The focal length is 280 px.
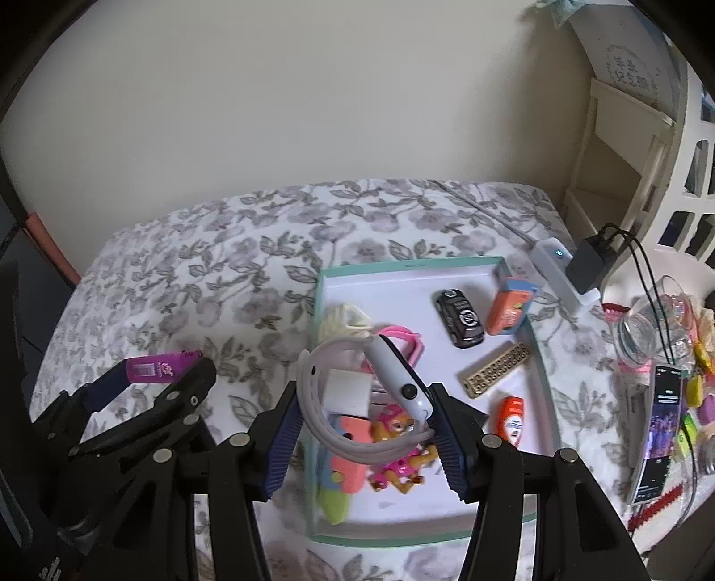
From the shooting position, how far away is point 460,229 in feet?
1.25

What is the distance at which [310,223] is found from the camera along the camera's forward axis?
42.9 cm

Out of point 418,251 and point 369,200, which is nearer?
point 418,251

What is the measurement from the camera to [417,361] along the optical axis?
0.26 metres

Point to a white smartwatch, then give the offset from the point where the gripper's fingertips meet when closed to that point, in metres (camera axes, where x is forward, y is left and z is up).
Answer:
[393, 380], offset (-0.032, -0.010, 0.013)

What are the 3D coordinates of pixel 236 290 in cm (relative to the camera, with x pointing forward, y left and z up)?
(37.2, 18.5, 3.6)

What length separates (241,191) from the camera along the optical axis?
0.54 metres

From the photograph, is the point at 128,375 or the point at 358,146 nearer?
the point at 128,375

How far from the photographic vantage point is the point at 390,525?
7.50 inches

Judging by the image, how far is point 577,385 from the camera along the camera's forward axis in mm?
232

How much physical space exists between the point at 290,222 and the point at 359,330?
275 millimetres

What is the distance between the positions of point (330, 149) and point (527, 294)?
0.44m

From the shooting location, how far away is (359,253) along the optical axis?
0.38 meters

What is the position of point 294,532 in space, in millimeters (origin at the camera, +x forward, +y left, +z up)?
(194, 65, -206)

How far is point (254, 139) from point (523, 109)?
1.735 ft

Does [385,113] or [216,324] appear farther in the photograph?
[385,113]

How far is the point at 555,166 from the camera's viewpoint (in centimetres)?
40.5

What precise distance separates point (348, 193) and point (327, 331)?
0.31 metres
